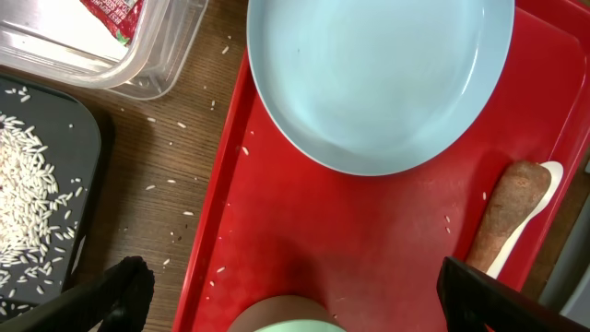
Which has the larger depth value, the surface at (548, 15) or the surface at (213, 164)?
the surface at (548, 15)
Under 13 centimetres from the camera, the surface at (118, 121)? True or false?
false
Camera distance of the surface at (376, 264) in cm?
25.9 centimetres
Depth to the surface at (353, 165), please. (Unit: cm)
22.9 centimetres
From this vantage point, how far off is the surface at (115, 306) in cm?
7.8 centimetres
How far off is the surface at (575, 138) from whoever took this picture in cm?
26.3 centimetres
